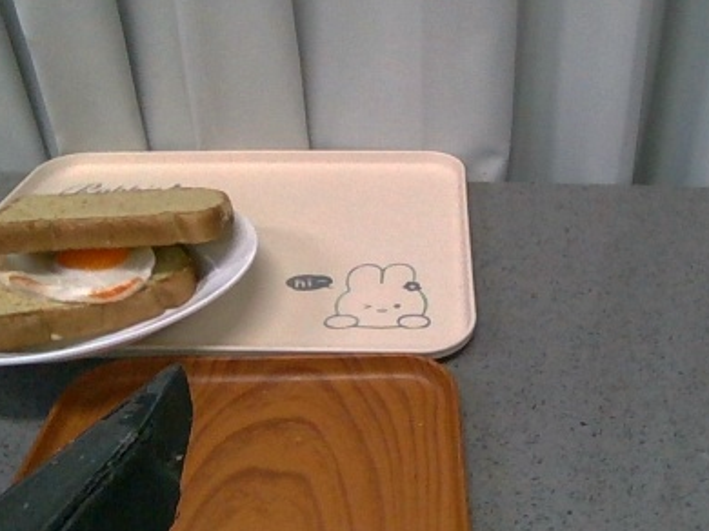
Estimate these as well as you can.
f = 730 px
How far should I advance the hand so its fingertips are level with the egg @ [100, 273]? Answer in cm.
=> 28.1 cm
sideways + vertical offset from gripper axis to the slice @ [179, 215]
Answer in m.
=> 0.152 m to the left; 0.147 m down
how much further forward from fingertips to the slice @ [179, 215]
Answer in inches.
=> 11.9 in
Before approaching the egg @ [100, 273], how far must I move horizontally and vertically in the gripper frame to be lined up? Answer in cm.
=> 19.8 cm to the left; 17.5 cm down
